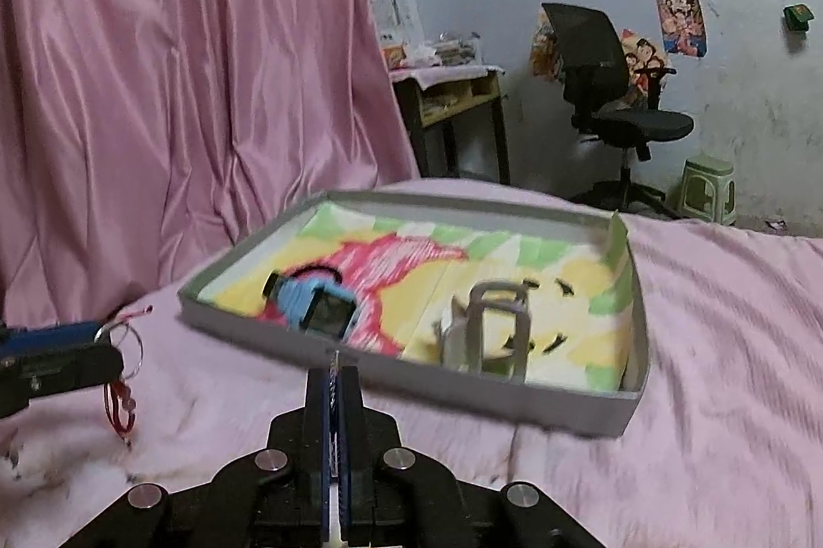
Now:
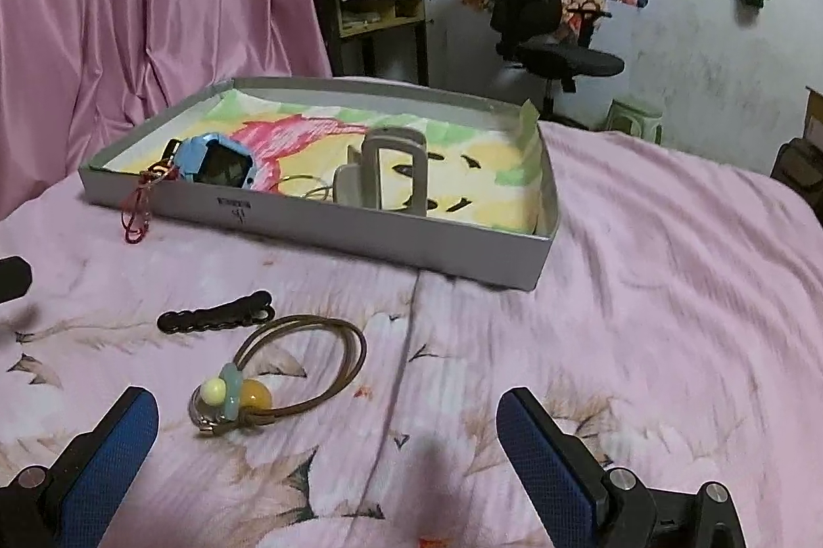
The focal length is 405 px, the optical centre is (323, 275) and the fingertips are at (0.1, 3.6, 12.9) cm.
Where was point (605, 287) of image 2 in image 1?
[686, 421]
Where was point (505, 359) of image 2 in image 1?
[589, 518]
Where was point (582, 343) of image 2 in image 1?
[660, 490]
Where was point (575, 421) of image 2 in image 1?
out of view
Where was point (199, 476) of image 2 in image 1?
out of view
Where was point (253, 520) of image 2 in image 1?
out of view
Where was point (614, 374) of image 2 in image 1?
[685, 521]
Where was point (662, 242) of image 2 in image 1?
[743, 362]
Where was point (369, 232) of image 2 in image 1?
[473, 392]
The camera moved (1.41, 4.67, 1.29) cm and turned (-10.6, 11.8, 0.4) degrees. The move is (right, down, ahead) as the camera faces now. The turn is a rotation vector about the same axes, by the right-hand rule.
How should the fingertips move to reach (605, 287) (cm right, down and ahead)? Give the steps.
In image 1: (686, 421)
Lens distortion: too large to triangulate
Depth ≈ 20.2 cm
Right of the camera ≈ 17.1 cm
Down from the camera ≈ 0.7 cm
From the fingertips = (right, down, depth) - fingertips = (17.1, 0.7, 20.2) - (0.1, 3.6, 12.9) = (17.0, -2.9, 7.3) cm
Would the fingertips close on that exact spot? no
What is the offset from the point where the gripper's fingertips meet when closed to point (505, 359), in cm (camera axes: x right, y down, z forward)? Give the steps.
In image 1: (589, 518)
Lens distortion: too large to triangulate
Depth ≈ 15.4 cm
Right of the camera ≈ 7.6 cm
Down from the camera ≈ 3.5 cm
From the fingertips = (right, down, depth) - fingertips = (7.6, 3.5, 15.4) - (0.1, 3.6, 12.9) = (7.5, -0.1, 2.5) cm
Would the fingertips close on that exact spot? no
